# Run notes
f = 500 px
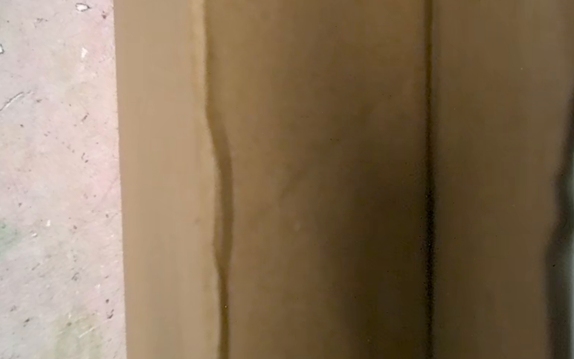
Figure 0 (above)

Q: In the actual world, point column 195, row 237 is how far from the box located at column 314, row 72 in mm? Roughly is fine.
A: 25 mm
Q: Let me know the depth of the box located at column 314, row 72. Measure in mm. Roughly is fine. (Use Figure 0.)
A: 62 mm
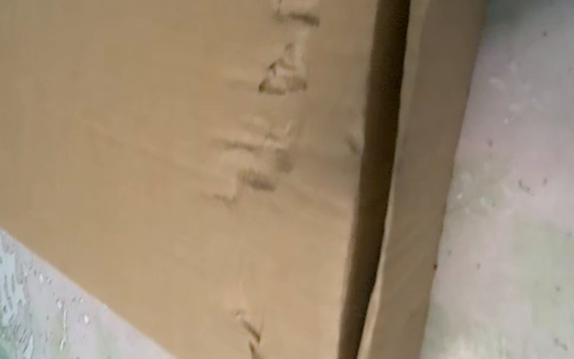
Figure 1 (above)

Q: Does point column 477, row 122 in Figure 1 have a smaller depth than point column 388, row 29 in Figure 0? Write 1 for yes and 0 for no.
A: 0
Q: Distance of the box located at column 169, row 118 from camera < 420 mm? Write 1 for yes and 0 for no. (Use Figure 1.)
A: 1
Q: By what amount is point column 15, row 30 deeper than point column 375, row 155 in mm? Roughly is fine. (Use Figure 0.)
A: 136 mm
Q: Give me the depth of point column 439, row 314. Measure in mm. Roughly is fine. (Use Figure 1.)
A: 188 mm
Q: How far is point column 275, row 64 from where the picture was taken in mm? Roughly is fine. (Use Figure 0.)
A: 61 mm
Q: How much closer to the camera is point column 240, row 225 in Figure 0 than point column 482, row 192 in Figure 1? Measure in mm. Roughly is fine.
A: 105 mm
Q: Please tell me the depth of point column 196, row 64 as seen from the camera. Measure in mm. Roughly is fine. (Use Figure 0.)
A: 60 mm
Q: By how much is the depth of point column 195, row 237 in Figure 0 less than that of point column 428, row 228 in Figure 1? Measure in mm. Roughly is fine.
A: 100 mm
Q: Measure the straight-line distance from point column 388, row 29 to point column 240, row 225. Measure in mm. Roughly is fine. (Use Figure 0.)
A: 30 mm
